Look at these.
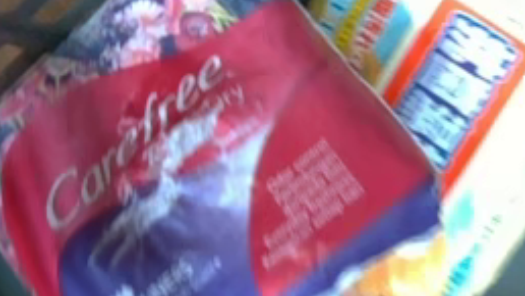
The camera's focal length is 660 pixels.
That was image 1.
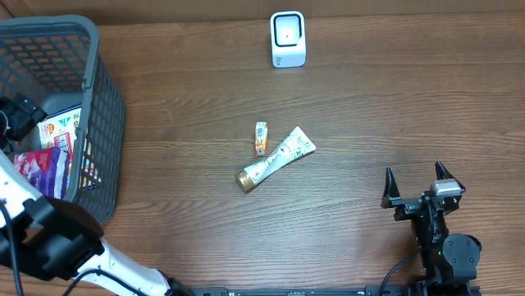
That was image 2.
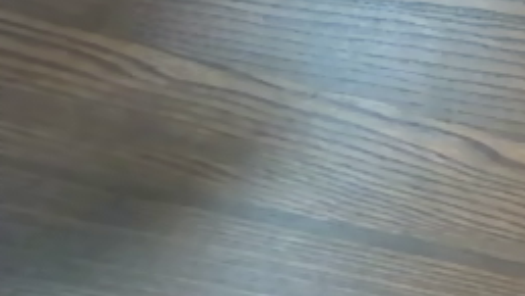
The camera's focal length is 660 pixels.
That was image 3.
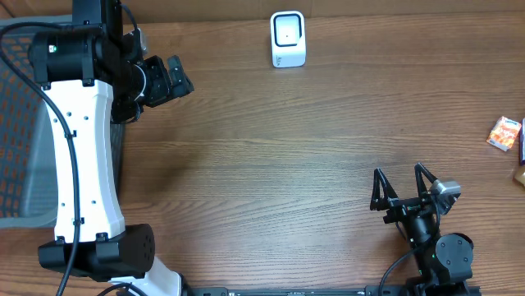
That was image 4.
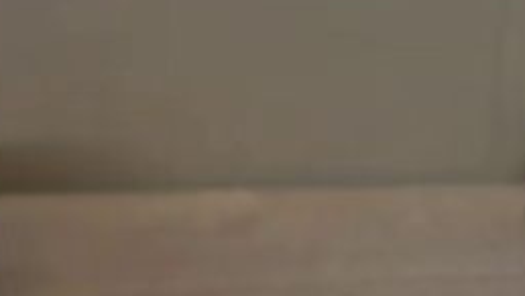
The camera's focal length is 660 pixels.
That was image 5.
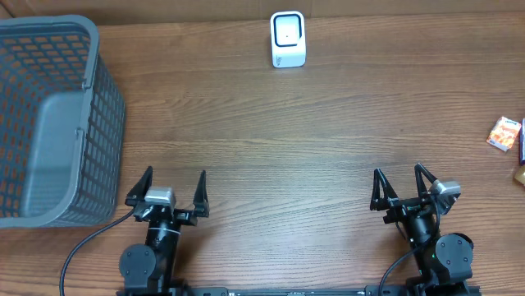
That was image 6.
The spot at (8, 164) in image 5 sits 68.3 centimeters from the camera.
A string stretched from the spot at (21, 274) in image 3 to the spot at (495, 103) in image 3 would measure 28.1 centimeters.
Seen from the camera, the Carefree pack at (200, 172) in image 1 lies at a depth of 21.1 centimeters.
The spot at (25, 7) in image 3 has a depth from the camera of 36.1 centimeters.
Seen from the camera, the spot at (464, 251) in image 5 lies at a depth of 51.5 centimeters.
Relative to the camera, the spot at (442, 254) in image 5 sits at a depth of 51.4 centimeters.
